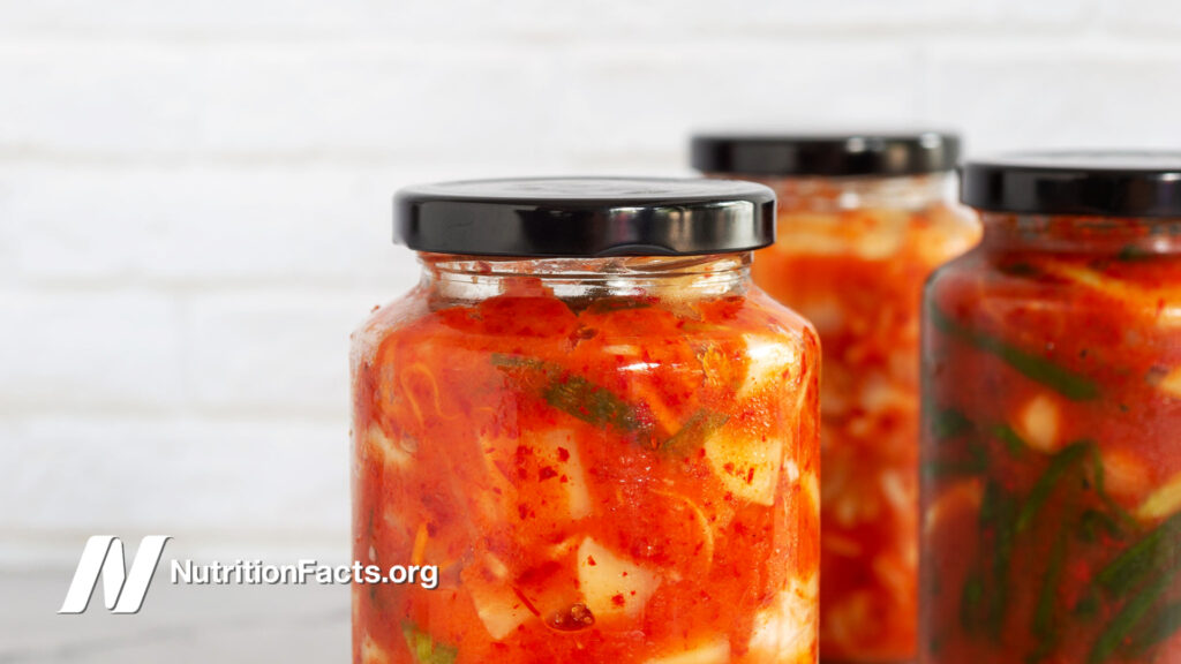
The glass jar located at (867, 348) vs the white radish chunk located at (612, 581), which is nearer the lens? the white radish chunk
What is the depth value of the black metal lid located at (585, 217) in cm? 39.4 cm
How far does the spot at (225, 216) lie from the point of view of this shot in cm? 67.3 cm
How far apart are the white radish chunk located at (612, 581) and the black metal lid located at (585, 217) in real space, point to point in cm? 7.0 cm
